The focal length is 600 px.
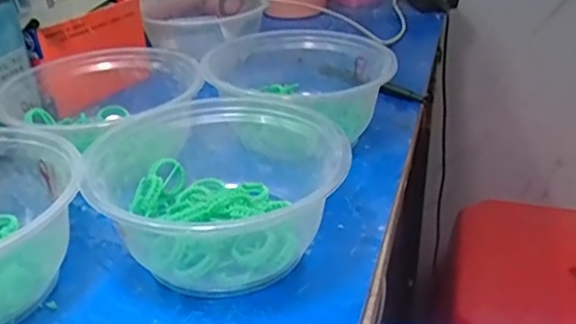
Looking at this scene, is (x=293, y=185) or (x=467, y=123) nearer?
(x=293, y=185)

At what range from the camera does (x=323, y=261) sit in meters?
0.322

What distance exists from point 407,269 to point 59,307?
764mm

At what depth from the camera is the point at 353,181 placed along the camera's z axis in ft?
1.286

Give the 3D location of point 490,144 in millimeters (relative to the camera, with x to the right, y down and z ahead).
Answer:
(328, -28, 964)

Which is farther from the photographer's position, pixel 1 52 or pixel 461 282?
pixel 461 282

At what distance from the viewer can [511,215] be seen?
0.850 m

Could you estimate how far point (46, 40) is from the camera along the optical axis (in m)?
0.463

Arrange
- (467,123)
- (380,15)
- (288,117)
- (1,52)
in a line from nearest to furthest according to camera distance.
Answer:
(288,117) → (1,52) → (380,15) → (467,123)

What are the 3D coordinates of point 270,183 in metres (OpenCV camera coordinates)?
(-0.012, 0.015, 0.406)

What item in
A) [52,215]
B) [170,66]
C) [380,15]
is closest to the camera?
[52,215]

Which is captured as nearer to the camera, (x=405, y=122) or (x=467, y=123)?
(x=405, y=122)

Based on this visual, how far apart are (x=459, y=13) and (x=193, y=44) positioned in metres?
0.407

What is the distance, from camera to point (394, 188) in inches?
15.03

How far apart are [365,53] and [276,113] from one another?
124 mm

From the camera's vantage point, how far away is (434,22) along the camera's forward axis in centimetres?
68.1

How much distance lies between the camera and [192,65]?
42.6cm

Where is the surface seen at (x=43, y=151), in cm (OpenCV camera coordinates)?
(-13.7, -0.6, 33.3)

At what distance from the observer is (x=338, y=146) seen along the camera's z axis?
1.037 ft

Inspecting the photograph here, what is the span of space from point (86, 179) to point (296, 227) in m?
0.107

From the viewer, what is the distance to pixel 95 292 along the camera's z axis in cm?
31.1

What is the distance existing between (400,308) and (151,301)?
0.781m

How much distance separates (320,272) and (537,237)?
628mm
